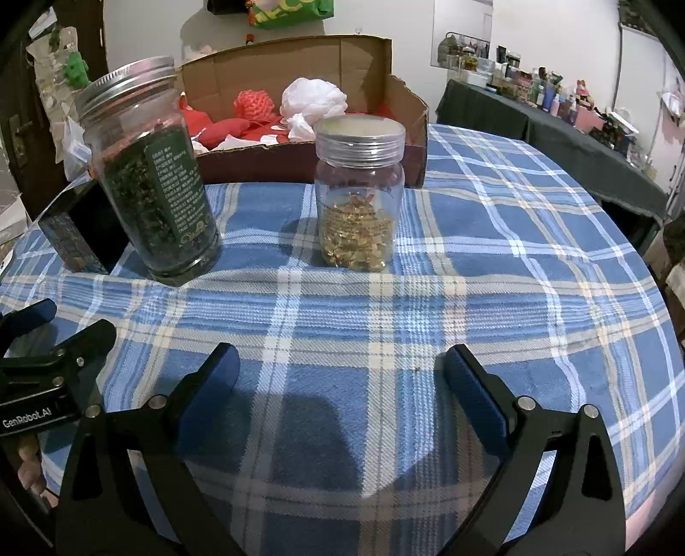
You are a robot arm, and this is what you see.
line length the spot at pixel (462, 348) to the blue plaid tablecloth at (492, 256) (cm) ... 8.2
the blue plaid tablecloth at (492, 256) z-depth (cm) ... 15.1
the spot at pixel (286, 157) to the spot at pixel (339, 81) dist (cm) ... 26.8
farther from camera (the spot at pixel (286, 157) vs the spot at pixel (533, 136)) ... spot at pixel (533, 136)
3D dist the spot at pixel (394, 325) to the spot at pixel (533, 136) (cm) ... 72.0
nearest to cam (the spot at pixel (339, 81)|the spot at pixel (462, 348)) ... spot at pixel (462, 348)
